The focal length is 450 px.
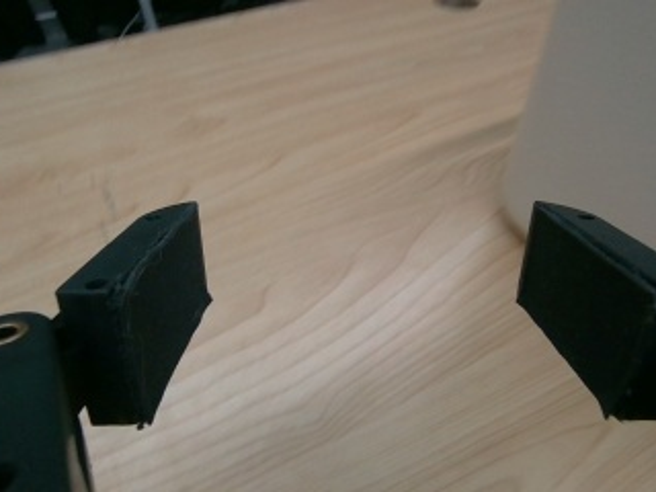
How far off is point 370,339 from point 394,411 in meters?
0.035

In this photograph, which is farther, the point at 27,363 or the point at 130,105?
the point at 130,105

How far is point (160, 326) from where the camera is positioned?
0.081 m

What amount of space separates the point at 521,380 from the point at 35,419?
19.1cm

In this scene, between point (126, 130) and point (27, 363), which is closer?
point (27, 363)

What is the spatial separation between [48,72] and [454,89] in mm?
342

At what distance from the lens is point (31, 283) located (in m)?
0.232

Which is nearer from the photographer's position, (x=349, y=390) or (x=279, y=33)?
(x=349, y=390)

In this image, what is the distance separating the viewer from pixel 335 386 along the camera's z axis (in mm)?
196

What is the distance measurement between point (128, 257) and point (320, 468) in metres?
0.133

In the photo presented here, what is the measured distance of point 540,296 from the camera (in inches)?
3.89

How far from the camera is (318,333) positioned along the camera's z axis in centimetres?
21.3

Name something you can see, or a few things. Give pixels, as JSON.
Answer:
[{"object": "bin wall", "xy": [652, 134]}]

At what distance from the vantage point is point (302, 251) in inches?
9.65

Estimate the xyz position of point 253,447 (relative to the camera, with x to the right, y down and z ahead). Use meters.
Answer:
(-0.030, 0.082, 0.180)

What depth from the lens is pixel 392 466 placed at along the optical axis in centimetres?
17.4

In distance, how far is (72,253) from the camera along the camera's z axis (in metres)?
0.245

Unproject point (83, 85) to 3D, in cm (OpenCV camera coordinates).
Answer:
(-20.1, -13.2, 36.6)
